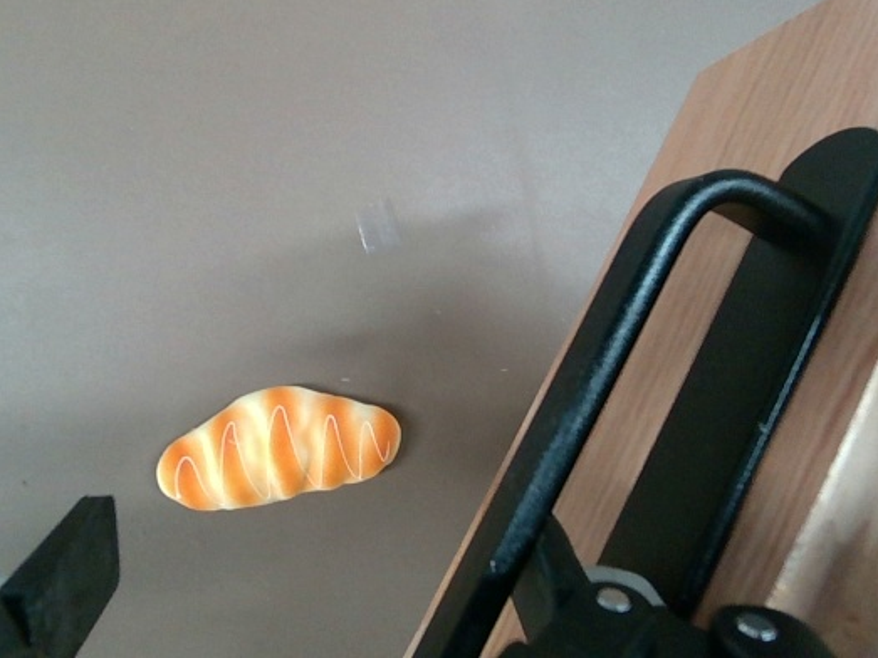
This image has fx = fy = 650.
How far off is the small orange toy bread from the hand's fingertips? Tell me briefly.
Something like 0.205 m.
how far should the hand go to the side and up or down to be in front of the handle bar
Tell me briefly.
0.061 m right and 0.042 m up, roughly.
